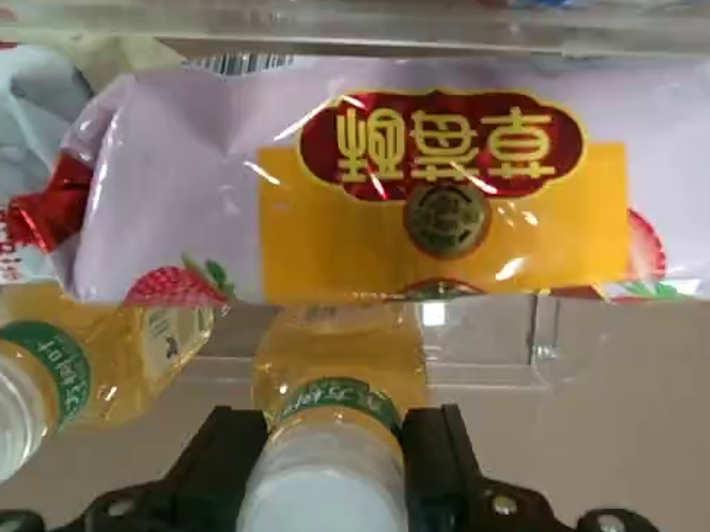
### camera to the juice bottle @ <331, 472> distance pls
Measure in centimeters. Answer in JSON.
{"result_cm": 10.8}

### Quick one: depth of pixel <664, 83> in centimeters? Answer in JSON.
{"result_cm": 12.5}

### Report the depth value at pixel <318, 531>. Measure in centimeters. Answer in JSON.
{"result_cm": 11.0}

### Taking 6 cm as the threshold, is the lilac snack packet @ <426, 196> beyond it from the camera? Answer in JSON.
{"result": true}

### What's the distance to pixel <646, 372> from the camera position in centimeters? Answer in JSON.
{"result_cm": 31.5}

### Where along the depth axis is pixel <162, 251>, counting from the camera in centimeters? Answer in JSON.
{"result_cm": 12.2}

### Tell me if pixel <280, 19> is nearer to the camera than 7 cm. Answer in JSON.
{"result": false}

